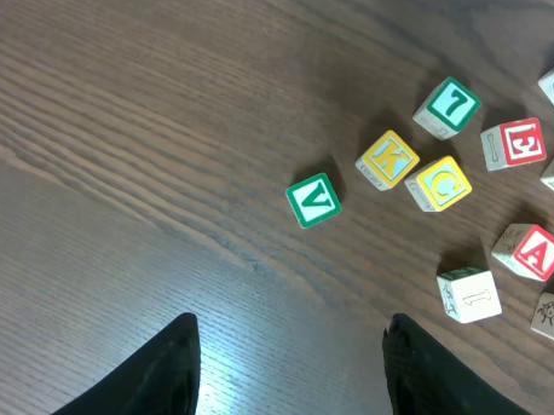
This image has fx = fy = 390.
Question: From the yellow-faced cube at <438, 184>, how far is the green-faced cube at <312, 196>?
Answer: 3 in

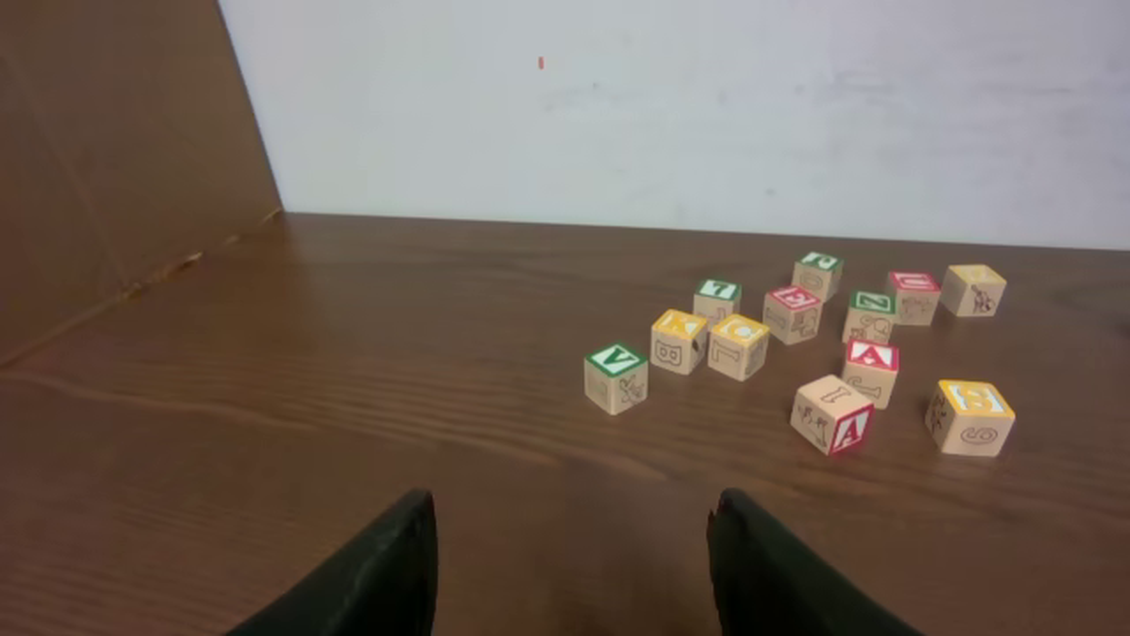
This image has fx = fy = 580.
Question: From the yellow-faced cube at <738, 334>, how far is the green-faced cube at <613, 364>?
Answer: 4 in

